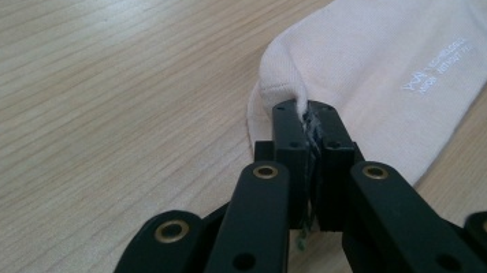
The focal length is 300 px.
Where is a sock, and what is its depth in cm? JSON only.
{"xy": [394, 55], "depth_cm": 13.3}
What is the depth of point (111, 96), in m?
0.122
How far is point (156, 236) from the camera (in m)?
0.057
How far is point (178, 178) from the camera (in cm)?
10.9
